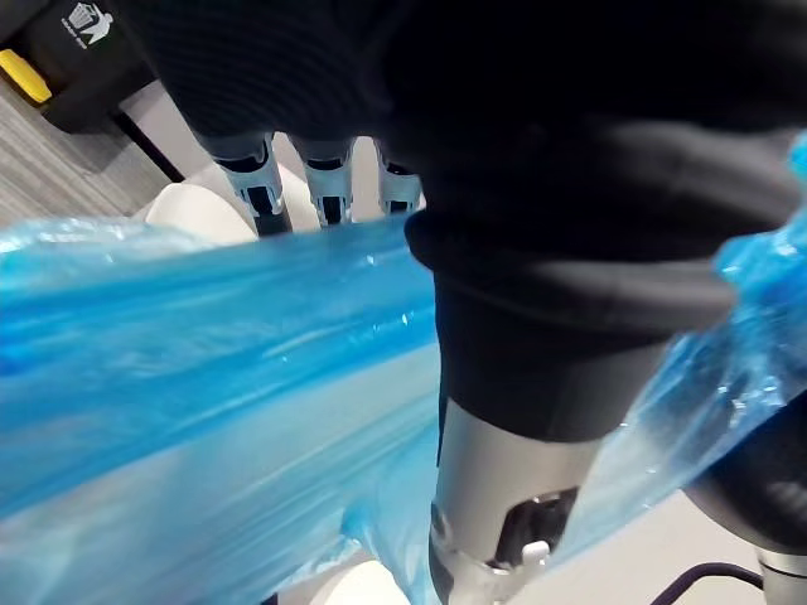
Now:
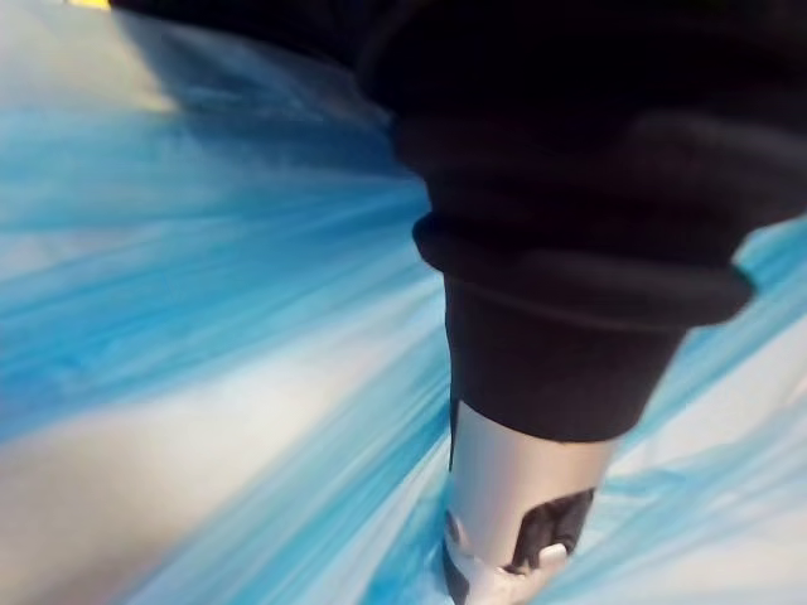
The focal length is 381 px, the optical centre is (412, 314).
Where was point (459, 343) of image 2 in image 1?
on the gripper
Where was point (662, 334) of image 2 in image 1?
on the gripper
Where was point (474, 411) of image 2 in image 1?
on the gripper
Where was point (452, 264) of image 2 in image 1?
on the gripper
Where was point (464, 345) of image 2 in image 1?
on the gripper
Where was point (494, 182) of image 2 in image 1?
on the gripper
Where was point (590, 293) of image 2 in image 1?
on the gripper
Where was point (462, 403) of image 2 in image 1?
on the gripper
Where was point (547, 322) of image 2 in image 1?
on the gripper
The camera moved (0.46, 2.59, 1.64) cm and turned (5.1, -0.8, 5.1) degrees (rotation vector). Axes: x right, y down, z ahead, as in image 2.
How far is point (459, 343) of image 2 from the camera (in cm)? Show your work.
Match in image 1: it moves with the camera, so can't triangulate
Depth by eye: about 8.3 cm
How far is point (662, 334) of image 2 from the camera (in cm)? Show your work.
Match in image 1: it moves with the camera, so can't triangulate
Depth by eye: about 6.9 cm
